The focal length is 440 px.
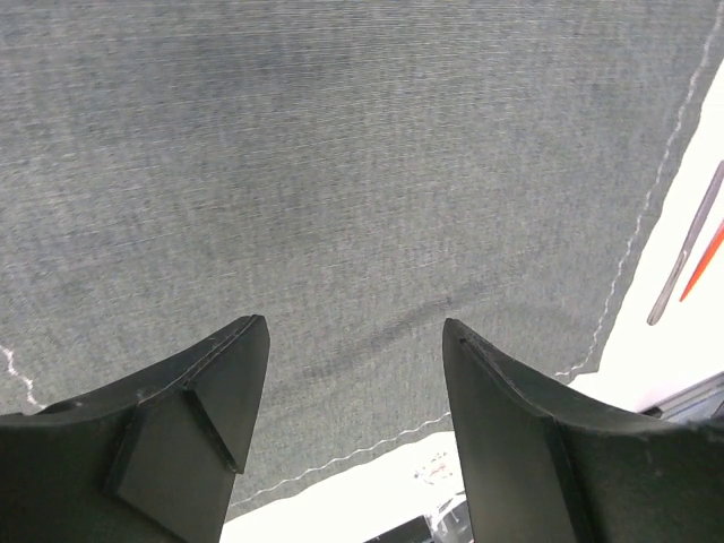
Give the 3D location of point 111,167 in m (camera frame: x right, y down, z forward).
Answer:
(-0.115, -0.048, 0.197)

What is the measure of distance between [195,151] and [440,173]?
14.1cm

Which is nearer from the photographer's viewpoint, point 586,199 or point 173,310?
point 173,310

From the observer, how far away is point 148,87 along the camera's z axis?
0.612 ft

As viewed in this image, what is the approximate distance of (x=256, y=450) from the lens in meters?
0.337

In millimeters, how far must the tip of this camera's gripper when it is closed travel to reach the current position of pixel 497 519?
79

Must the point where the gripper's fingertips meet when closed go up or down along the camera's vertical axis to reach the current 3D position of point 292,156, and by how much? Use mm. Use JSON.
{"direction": "up", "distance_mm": 77}

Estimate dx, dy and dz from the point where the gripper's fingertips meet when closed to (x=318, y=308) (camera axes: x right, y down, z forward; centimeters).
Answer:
(-2.7, 0.5, 13.9)

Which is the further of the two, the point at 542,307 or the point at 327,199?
the point at 542,307

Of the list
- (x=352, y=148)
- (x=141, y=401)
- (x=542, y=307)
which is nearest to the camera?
(x=141, y=401)

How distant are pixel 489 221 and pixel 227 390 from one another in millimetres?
242

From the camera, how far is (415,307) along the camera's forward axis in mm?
323

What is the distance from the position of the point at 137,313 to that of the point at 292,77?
0.148 metres

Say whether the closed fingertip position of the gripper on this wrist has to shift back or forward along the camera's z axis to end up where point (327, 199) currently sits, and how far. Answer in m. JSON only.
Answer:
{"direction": "forward", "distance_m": 0.100}

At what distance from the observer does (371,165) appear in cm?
25.0

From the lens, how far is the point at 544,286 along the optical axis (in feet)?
1.222

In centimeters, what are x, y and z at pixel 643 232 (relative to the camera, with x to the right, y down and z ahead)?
(24.6, -3.8, 39.0)

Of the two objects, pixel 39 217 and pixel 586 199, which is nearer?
pixel 39 217

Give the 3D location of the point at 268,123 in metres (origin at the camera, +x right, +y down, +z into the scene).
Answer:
(-0.048, -0.074, 0.215)

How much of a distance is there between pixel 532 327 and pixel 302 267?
0.772 ft

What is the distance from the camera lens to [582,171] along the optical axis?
0.318 metres

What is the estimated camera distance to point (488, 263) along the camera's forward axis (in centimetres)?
33.1

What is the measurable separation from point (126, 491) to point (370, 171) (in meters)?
0.210

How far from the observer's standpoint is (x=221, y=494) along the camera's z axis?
10.4cm

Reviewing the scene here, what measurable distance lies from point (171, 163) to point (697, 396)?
816 millimetres

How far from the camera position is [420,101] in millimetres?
240

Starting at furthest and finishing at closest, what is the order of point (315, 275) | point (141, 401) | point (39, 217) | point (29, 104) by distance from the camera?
1. point (315, 275)
2. point (39, 217)
3. point (29, 104)
4. point (141, 401)
